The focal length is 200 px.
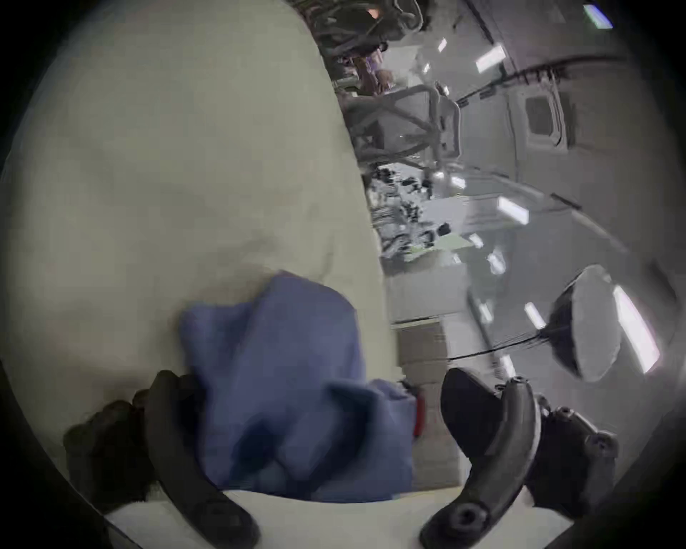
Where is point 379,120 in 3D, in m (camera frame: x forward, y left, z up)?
(0.848, -0.187, 0.802)

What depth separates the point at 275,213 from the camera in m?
0.15

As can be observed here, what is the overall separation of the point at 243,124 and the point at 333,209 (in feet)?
0.74

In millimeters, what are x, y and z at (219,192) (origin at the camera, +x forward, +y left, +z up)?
(96, 71, 47)

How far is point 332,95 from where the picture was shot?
0.60 m

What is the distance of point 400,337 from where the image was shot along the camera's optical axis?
1.39 meters

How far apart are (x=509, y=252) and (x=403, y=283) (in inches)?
196.50

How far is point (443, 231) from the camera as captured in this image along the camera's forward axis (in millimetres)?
2998

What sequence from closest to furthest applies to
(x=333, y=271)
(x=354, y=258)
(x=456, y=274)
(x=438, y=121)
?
(x=333, y=271) < (x=354, y=258) < (x=438, y=121) < (x=456, y=274)

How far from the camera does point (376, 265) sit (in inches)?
34.79

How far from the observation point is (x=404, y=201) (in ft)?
11.34

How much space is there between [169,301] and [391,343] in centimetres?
105.9

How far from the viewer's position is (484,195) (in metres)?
5.04

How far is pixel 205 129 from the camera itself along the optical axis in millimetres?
82

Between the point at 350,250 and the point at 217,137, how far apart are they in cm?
33.3

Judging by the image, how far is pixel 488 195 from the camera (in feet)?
16.19

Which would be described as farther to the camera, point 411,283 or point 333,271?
point 411,283

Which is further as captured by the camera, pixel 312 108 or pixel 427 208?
pixel 427 208

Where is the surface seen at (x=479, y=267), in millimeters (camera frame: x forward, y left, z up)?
(5798, -4508, 242)

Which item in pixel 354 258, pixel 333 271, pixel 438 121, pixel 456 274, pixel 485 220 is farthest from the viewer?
pixel 485 220

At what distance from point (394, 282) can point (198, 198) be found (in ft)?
11.63

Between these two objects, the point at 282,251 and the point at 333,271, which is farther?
the point at 333,271

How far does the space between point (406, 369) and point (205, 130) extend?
4.492 feet
